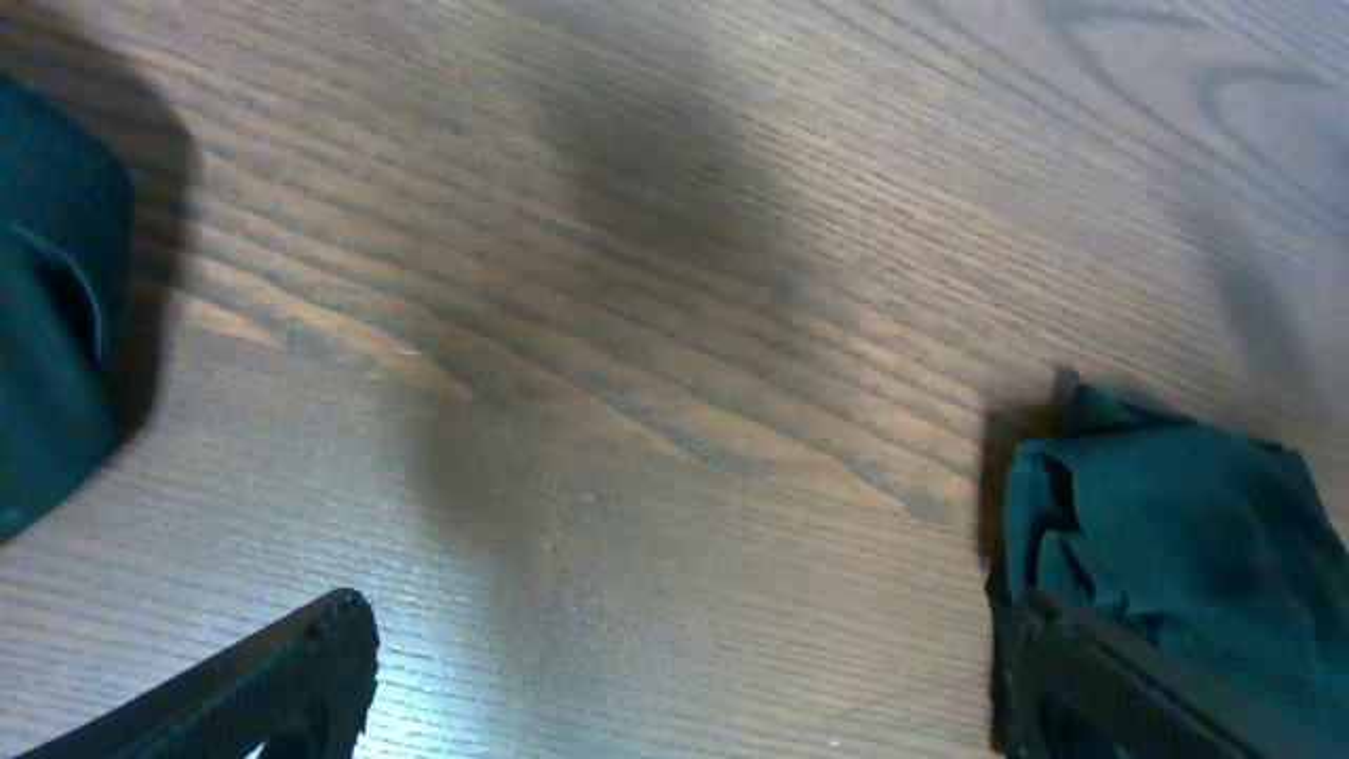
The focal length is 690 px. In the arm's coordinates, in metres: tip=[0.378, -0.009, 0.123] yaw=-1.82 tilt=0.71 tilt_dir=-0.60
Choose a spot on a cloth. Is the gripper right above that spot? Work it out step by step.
Cloth: at (64, 178)
Spot straight below the gripper: (558, 566)
Error right in the image: about -0.127 m
Error up in the image: about 0.092 m
Image right, in the arm's axes = (cos(yaw), sin(yaw)) = (cos(-1.82), sin(-1.82)) = (-0.247, -0.969)
Image up, in the arm's axes = (-sin(yaw), cos(yaw)) = (0.969, -0.247)
Move = error right * image right + error up * image up = -0.127 * (-0.247, -0.969) + 0.092 * (0.969, -0.247) = (0.121, 0.100) m
Target = tip + move = (0.378, -0.009) + (0.121, 0.100) = (0.499, 0.091) m
Length of the move = sqrt(0.121^2 + 0.100^2) = 0.157 m
Lined up (within 0.02 m)? 0.157 >= 0.02, so no
